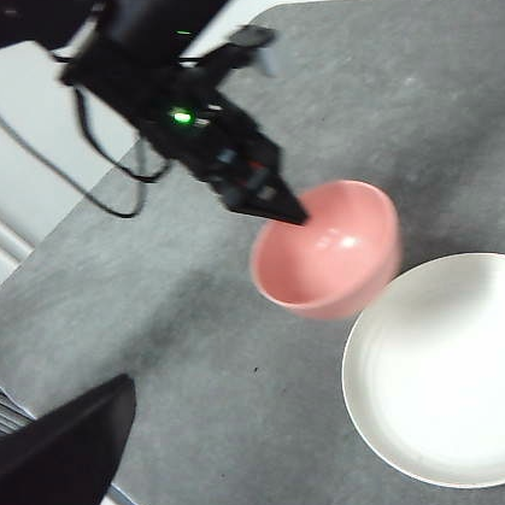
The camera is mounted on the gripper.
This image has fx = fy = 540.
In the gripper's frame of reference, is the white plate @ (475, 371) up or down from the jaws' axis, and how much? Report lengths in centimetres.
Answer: Go 17.0 cm down.
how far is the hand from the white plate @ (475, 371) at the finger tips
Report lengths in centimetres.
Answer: 33.9 cm, roughly.
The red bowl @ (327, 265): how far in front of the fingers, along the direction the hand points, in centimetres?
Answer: Around 35.8 cm forward.
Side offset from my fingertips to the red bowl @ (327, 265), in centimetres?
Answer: 0.6 cm to the left, roughly.
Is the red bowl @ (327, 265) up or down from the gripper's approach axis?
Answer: It's down.
